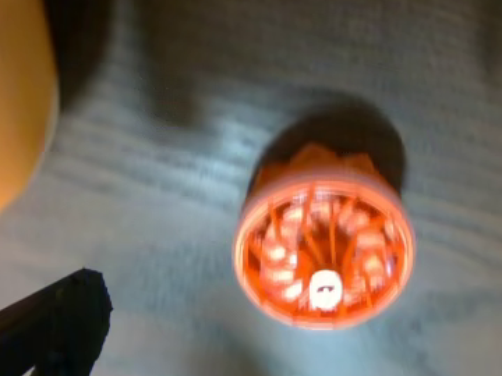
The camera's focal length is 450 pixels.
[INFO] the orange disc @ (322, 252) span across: 4.9 cm.
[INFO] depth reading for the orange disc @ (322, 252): 12.3 cm.
